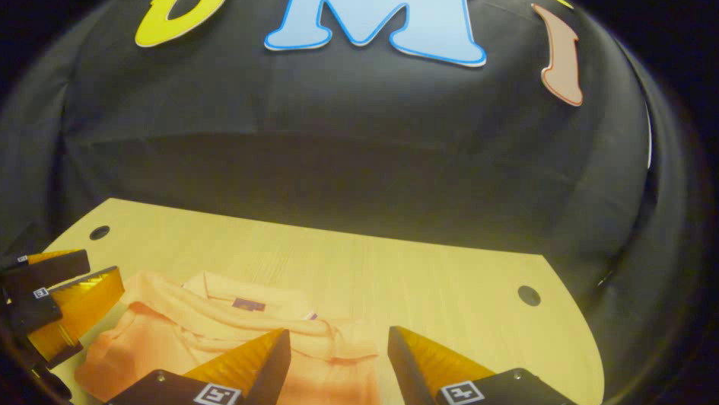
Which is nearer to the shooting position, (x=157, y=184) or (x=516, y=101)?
(x=516, y=101)

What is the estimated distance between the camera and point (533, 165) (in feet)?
1.21

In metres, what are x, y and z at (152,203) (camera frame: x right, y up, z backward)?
(-0.467, 0.014, -0.407)

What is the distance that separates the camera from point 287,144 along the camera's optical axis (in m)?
0.36

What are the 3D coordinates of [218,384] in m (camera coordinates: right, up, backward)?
(-0.056, -0.082, -0.059)

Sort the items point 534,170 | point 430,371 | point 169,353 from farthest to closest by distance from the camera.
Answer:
1. point 534,170
2. point 169,353
3. point 430,371

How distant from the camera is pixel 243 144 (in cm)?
36.1

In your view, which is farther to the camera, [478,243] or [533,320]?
[478,243]

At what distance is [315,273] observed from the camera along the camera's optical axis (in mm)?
323

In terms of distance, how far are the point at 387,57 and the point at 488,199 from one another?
0.32 metres

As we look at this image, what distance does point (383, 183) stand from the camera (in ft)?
1.28

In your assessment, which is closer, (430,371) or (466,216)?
(430,371)

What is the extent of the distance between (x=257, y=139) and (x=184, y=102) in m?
0.18

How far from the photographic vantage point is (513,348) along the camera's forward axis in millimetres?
223

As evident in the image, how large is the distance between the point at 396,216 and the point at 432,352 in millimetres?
325

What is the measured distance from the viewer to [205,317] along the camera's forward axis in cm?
20.3

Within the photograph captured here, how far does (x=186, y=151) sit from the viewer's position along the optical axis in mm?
362

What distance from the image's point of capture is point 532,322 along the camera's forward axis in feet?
0.86

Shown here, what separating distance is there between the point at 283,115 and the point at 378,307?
342mm

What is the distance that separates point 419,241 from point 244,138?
0.37 metres

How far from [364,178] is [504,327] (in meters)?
0.34

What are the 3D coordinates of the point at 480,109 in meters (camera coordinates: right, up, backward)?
(0.198, 0.176, -0.336)

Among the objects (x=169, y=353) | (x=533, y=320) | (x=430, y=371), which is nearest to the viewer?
(x=430, y=371)
